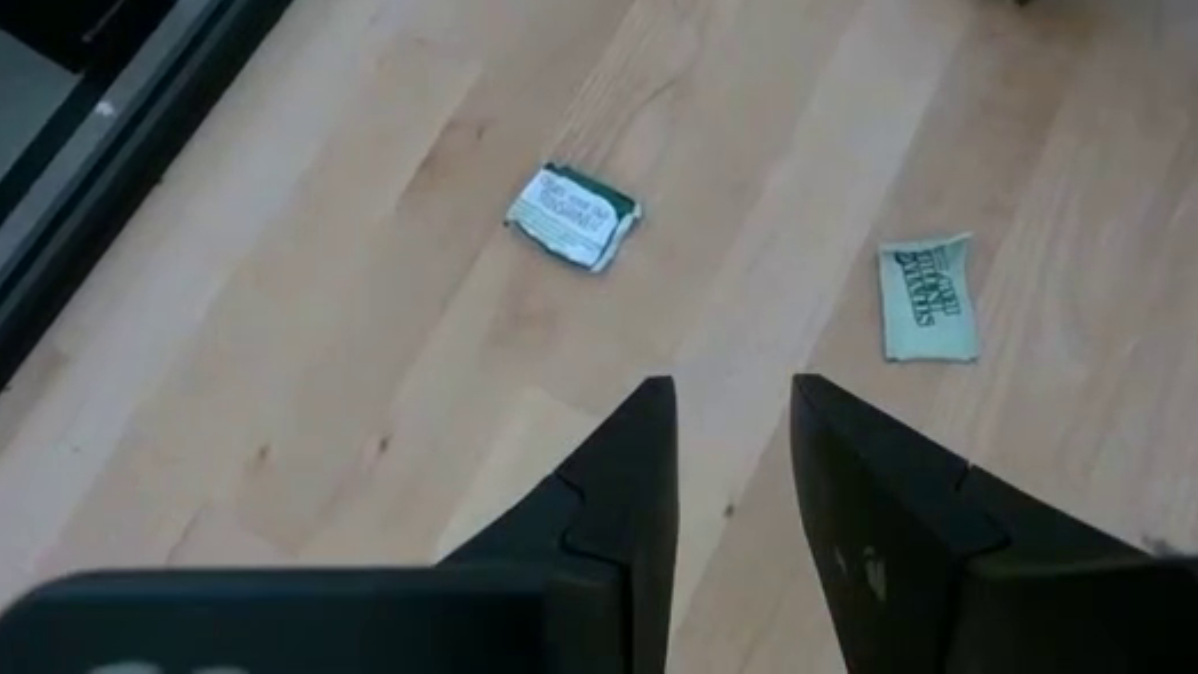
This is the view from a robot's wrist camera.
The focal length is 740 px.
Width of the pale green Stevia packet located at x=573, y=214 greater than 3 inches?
no
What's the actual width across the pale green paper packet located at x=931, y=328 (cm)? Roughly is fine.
3 centimetres
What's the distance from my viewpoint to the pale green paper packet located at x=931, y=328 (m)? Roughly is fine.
0.29 metres
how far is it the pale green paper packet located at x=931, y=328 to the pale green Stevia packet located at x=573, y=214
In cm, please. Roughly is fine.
15 centimetres
